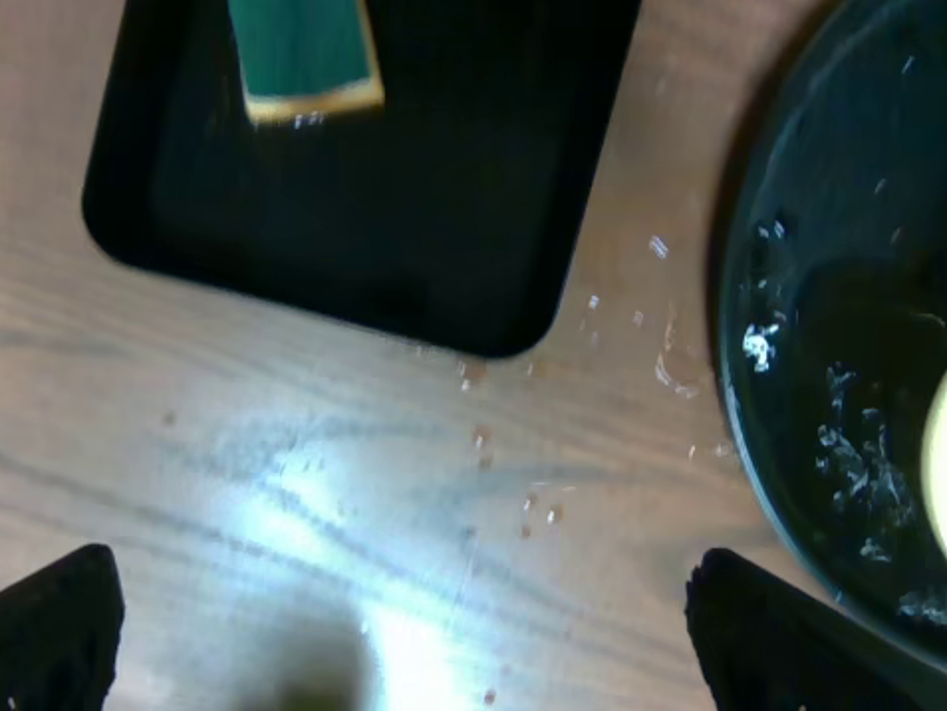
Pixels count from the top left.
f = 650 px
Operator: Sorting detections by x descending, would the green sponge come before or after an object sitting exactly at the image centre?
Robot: after
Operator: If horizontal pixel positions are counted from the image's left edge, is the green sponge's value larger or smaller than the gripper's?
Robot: smaller
